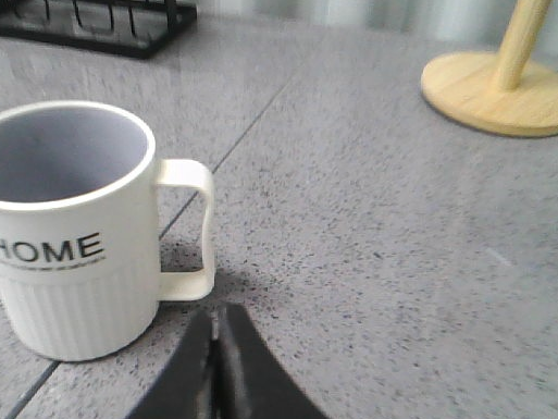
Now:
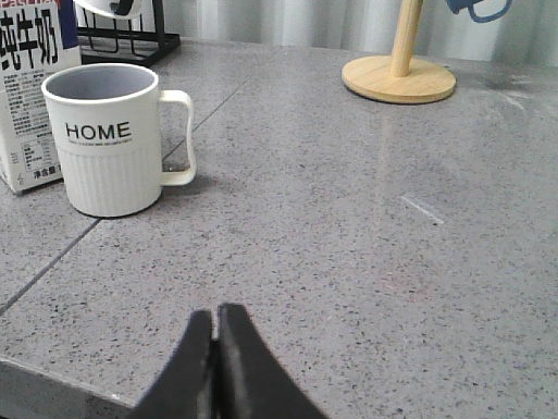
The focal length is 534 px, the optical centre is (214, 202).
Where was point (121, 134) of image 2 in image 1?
[85, 252]
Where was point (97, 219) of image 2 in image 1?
[52, 363]
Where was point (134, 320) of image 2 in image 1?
out of view
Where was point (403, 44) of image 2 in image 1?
[518, 44]
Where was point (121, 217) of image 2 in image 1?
[91, 361]
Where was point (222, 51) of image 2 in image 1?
[251, 33]
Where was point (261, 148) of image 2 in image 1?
[312, 214]
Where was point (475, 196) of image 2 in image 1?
out of view
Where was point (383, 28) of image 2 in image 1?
[470, 10]
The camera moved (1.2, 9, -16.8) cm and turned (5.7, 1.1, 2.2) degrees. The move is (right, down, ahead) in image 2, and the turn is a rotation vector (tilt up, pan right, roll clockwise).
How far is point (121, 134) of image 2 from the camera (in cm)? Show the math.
In image 1: (85, 252)
Lens distortion: small
With the camera's turn undone = (85, 252) rotated by (-5.7, -1.1, -2.2) degrees = (75, 312)
Shift in y = 312 - 134 = 178 px
Pixels from centre = 312 - 202 = 110 px
Depth = (focal length × move down - pixels from centre × move ahead) / shift = (534 × 9 - 110 × (-16.8)) / 178 = (4806 - (-1848)) / 178 = 6654 / 178 = 37.4 cm
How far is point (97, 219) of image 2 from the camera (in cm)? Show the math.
In image 1: (52, 363)
Lens distortion: small
With the camera's turn undone = (52, 363) rotated by (-5.7, -1.1, -2.2) degrees = (42, 431)
Shift in y = 431 - 219 = 212 px
Pixels from centre = 431 - 202 = 229 px
Depth = (focal length × move down - pixels from centre × move ahead) / shift = (534 × 9 - 229 × (-16.8)) / 212 = (4806 - (-3847.2)) / 212 = 8653.2 / 212 = 40.8 cm
